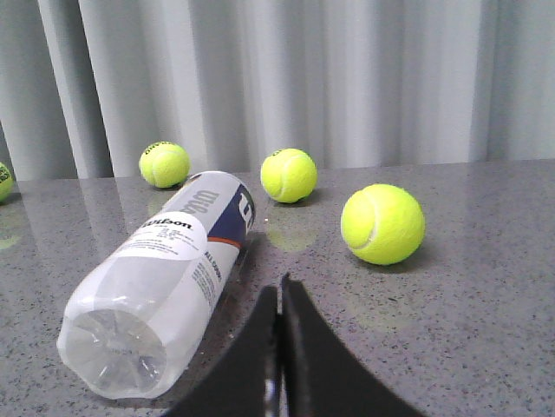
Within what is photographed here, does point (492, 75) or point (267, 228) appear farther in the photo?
point (492, 75)

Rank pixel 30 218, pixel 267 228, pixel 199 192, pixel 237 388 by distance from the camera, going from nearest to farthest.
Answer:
1. pixel 237 388
2. pixel 199 192
3. pixel 267 228
4. pixel 30 218

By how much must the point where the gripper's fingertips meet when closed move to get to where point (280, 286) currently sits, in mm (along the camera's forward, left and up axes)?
(220, -2, -37)

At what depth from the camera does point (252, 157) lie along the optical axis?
2.305 feet

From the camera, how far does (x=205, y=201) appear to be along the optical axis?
0.334 metres

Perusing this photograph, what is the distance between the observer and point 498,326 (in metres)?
0.272

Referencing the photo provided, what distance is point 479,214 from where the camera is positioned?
1.446 feet

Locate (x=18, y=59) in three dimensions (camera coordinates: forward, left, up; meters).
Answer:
(0.675, 0.402, 0.217)

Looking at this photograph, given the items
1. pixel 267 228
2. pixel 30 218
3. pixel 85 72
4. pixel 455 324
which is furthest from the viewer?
pixel 85 72

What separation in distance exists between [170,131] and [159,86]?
71mm

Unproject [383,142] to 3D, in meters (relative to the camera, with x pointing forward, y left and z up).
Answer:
(0.655, -0.167, 0.086)

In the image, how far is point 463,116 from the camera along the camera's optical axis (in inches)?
24.34

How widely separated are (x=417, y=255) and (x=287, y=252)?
113 millimetres

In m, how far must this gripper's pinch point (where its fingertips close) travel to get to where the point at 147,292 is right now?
0.123

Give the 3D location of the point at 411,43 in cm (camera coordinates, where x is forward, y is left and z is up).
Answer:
(62.2, -19.8, 22.3)

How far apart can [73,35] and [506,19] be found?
2.062 feet

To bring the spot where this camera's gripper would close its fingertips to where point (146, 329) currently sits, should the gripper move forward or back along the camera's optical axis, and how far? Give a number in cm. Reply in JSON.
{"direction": "forward", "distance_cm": 9.6}

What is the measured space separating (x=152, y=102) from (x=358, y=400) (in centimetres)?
68.5

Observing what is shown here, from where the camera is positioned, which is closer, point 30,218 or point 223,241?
point 223,241

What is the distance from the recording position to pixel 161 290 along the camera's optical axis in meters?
0.223

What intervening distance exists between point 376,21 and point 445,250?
1.183 ft

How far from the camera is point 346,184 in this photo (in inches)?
22.32

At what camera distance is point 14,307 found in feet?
1.112

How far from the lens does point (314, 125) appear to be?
0.671 meters

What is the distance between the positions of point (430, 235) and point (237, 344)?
1.157 feet

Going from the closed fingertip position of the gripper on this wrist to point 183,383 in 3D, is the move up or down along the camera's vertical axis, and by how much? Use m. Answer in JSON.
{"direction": "down", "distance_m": 0.074}

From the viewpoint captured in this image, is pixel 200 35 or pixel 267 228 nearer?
pixel 267 228
